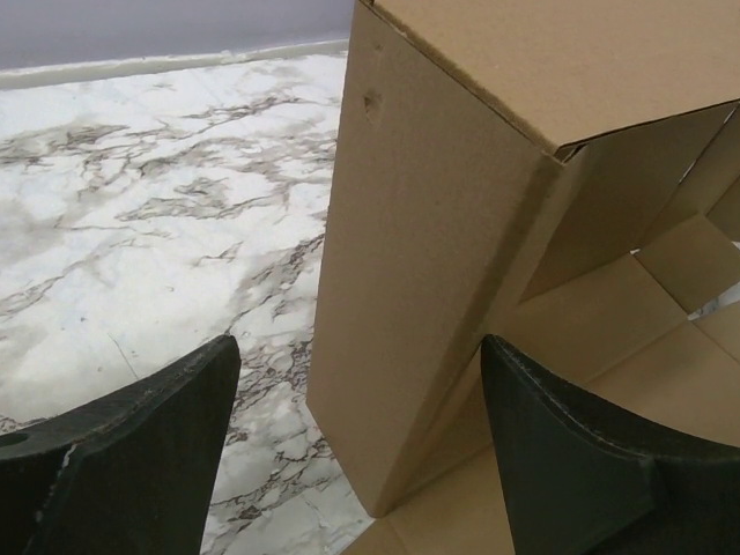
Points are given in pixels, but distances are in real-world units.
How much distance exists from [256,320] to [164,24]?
32.5 cm

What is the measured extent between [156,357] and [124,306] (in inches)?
1.46

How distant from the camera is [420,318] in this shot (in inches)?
5.10

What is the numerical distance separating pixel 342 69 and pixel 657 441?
0.483 metres

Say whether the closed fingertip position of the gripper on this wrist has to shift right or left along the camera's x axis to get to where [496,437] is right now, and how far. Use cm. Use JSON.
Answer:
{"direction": "right", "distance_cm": 3.6}

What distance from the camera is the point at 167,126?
0.372m

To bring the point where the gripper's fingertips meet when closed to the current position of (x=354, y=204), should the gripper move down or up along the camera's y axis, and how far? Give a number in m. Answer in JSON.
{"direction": "up", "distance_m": 0.041}

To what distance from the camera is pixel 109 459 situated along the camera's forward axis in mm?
78

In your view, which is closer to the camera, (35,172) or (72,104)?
(35,172)

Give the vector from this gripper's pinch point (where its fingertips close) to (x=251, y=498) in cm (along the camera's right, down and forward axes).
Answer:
(-4.5, 7.0, 5.5)

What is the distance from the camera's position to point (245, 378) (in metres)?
0.241

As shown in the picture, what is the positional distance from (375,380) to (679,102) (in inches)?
4.41

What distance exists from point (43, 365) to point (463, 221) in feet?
0.702

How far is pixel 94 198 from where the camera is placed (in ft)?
1.008

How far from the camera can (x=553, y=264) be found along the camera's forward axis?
0.290 meters

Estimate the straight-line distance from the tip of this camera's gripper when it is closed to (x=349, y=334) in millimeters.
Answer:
19

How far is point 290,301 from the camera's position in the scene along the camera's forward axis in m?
0.279

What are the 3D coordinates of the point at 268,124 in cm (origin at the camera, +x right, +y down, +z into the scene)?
(-8.0, -12.1, 39.9)

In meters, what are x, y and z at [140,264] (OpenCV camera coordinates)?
(-0.126, -0.007, 0.278)

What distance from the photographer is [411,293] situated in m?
0.129

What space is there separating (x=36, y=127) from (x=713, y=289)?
1.549ft

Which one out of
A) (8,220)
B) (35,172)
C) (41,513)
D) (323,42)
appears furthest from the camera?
(323,42)

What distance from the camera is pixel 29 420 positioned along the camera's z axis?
210mm

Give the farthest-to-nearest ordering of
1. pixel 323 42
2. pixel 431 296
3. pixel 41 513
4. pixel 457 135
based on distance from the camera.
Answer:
pixel 323 42 → pixel 431 296 → pixel 457 135 → pixel 41 513

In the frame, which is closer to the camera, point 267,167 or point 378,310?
point 378,310

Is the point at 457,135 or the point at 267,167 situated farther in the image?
the point at 267,167

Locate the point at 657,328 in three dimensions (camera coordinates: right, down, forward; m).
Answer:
(0.184, 0.033, 0.314)
